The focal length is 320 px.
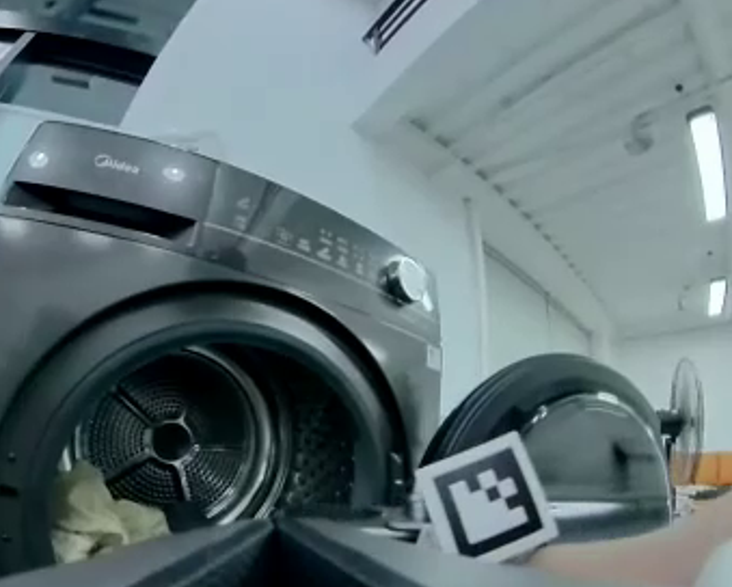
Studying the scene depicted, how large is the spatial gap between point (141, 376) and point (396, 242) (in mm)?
1552

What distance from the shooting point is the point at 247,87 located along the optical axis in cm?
157.5

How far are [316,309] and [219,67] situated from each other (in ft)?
5.995

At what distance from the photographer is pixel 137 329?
0.234 m

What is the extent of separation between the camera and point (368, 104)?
1.910 m

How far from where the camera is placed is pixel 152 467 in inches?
21.00

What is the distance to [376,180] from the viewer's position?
1.973m

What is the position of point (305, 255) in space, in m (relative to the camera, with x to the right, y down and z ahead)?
(-0.066, -0.044, 0.365)

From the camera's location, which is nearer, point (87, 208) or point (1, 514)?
point (1, 514)

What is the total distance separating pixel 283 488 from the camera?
0.654 metres

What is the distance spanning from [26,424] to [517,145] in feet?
9.455

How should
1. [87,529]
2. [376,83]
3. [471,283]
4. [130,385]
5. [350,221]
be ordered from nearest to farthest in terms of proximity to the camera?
[87,529] < [350,221] < [130,385] < [376,83] < [471,283]

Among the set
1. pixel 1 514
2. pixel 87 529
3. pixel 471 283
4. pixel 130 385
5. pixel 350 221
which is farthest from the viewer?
pixel 471 283

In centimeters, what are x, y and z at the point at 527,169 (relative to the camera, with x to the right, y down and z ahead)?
(129.0, -98.7, 258.8)

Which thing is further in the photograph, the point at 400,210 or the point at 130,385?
the point at 400,210

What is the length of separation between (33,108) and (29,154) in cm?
188.4

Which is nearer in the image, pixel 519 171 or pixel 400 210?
pixel 400 210

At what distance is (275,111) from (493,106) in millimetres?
1402

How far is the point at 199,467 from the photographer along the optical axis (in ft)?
1.977

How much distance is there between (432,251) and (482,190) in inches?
38.73

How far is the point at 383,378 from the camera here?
405 mm

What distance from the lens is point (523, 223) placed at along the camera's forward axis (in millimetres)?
3113

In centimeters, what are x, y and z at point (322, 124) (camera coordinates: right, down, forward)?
(-20.6, -98.1, 183.3)
